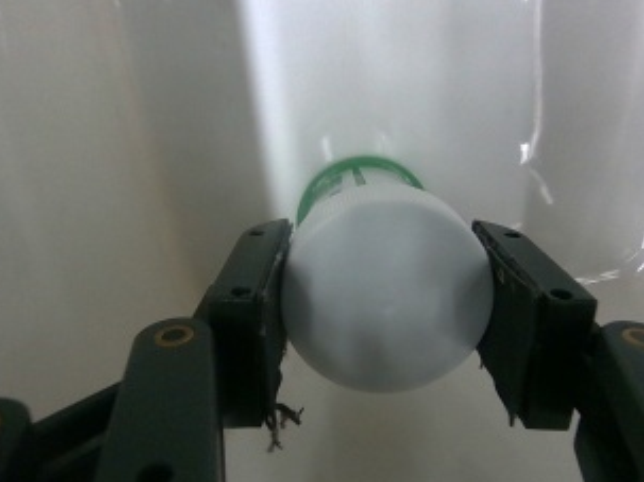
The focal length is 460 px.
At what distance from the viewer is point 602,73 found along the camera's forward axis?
124 mm

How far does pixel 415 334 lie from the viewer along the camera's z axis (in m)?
0.086

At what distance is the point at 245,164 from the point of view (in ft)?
0.444

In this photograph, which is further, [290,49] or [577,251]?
[577,251]

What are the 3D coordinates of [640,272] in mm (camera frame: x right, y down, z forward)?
(108, 11, 153)

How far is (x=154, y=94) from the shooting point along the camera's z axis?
0.126 m

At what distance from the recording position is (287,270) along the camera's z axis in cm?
8.9

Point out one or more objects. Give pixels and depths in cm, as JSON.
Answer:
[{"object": "small bottle", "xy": [383, 296], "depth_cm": 8.6}]

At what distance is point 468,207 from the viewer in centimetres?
14.1

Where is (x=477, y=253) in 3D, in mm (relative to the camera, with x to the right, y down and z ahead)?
(29, 2, 85)

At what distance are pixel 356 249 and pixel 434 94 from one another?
64 millimetres

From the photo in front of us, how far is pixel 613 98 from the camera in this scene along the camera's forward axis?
12.7 centimetres

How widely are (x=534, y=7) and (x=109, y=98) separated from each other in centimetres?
11.5

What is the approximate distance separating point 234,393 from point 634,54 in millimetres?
133

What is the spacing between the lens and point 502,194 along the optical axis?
140 millimetres

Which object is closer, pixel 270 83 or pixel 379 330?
pixel 379 330

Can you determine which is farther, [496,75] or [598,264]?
[598,264]

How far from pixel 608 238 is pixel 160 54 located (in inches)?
5.74
